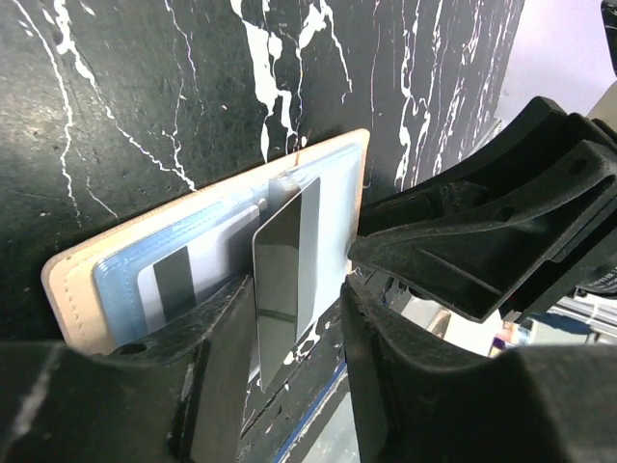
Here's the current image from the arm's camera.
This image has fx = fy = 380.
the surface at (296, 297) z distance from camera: 17.8 centimetres
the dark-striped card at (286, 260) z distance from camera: 15.8 centimetres
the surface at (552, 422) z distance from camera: 3.0 centimetres
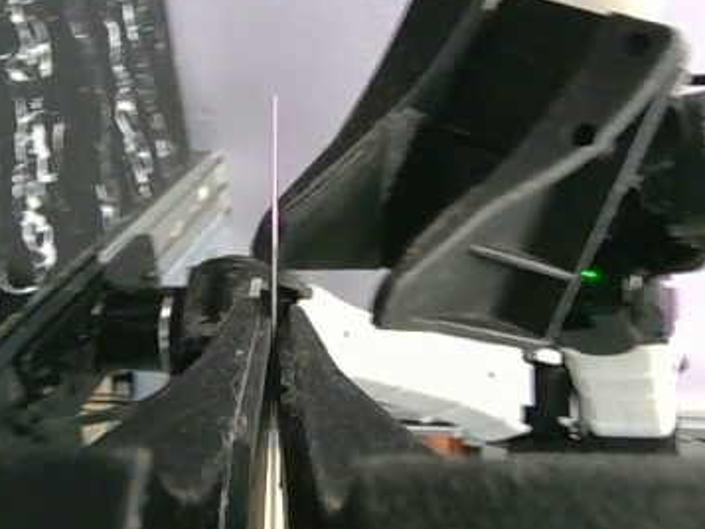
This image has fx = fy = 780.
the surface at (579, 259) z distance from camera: 22.8 centimetres
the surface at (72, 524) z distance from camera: 3.2 centimetres
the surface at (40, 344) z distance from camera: 47.4 centimetres
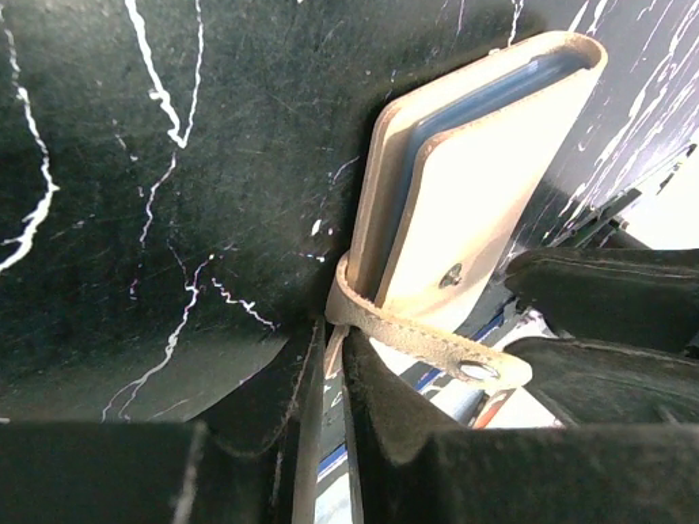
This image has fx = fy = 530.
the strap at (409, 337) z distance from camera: 13.0 centimetres
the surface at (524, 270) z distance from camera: 15.2 centimetres
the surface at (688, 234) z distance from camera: 69.5 centimetres
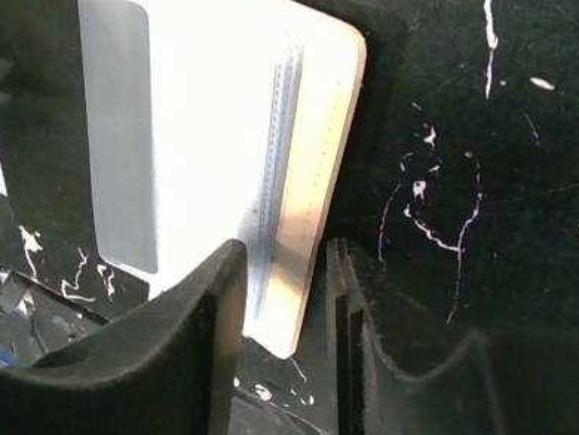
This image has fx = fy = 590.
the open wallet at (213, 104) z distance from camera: 14.0 centimetres
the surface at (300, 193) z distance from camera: 14.1 centimetres
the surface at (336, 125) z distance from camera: 12.8 centimetres
